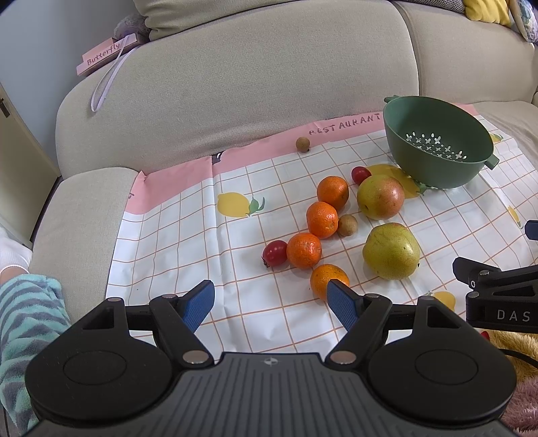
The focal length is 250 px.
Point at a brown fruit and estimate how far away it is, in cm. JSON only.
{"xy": [348, 225], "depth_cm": 31.0}
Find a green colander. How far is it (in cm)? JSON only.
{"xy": [437, 143], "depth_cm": 38.7}
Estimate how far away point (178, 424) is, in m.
0.04
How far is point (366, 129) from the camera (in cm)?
45.3
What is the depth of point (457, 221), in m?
0.29
